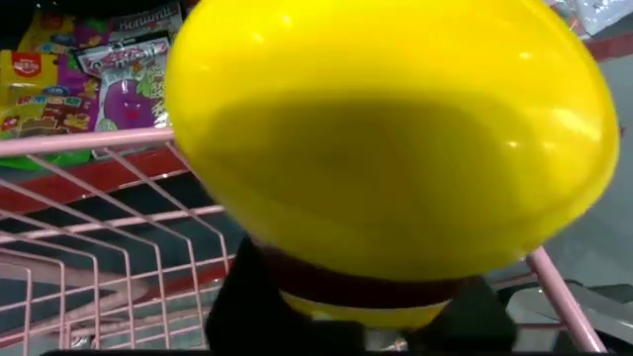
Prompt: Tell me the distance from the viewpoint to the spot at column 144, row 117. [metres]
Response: It's 0.398 metres away.

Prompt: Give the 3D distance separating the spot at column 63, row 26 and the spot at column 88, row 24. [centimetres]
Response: It's about 3.2 centimetres.

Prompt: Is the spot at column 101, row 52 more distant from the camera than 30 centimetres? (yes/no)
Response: yes

